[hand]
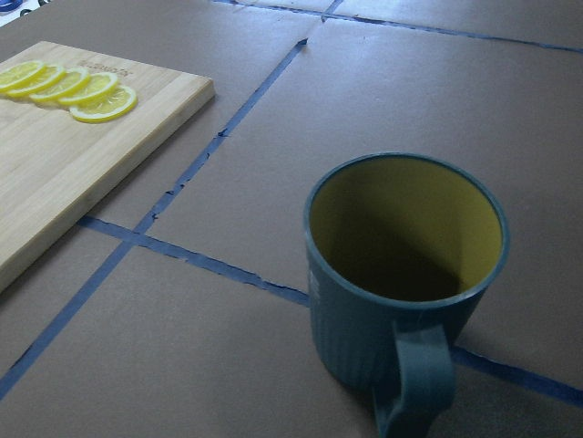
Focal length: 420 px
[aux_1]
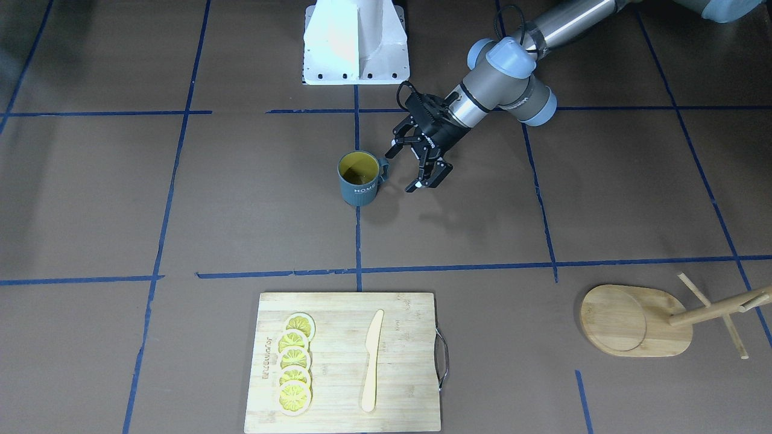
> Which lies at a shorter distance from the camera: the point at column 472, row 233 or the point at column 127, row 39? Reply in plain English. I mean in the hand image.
That would be the point at column 472, row 233.
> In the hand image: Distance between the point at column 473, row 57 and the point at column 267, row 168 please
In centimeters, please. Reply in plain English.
The distance is about 27.0 cm.
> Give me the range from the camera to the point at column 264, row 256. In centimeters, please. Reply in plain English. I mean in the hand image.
28.3 cm, roughly.
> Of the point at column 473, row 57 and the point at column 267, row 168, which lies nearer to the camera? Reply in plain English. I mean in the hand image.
The closer one is the point at column 267, row 168.
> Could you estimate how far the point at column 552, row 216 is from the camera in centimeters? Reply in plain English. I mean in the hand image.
Roughly 29.4 cm.
